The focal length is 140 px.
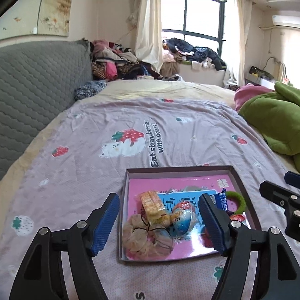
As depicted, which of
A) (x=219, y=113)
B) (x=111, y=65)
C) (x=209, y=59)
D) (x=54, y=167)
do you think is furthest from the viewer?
(x=209, y=59)

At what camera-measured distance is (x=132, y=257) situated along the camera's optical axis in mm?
198

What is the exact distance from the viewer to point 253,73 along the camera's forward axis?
202.1cm

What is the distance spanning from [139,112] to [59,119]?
1.489ft

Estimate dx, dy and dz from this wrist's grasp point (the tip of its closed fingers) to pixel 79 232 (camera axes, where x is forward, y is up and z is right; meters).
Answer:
(-0.062, -0.005, -0.052)

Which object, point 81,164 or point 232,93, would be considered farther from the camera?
point 232,93

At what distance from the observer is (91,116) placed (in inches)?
25.48

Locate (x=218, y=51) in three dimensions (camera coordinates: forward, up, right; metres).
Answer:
(2.462, 2.330, 1.528)

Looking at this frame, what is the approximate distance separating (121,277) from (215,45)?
3.80 metres

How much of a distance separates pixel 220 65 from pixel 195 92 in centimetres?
189.6

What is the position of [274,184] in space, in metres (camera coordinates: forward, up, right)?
(0.099, -0.033, 0.124)

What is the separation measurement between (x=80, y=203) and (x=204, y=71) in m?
2.83

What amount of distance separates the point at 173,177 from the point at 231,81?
275.6cm

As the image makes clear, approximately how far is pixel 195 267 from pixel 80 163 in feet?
1.33

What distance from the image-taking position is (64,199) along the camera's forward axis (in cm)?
30.0

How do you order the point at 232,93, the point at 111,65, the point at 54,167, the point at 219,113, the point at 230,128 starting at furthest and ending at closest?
the point at 111,65 > the point at 232,93 > the point at 219,113 > the point at 230,128 > the point at 54,167

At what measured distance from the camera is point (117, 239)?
0.783 feet

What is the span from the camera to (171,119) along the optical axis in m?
0.61

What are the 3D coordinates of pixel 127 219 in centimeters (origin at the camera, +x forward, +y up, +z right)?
(27.5, -14.5, -4.9)

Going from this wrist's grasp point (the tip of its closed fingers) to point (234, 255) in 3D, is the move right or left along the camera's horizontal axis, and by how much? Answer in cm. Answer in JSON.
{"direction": "right", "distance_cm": 3.0}

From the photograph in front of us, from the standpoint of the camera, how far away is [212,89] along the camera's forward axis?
3.910ft

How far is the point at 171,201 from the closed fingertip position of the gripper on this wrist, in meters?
0.20

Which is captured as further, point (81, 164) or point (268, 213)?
point (81, 164)

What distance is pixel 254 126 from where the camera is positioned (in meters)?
0.61

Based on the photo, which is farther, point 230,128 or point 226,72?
point 226,72

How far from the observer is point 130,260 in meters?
0.19

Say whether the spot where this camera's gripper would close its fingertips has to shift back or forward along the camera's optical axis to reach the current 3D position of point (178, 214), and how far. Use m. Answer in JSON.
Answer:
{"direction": "forward", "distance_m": 0.112}
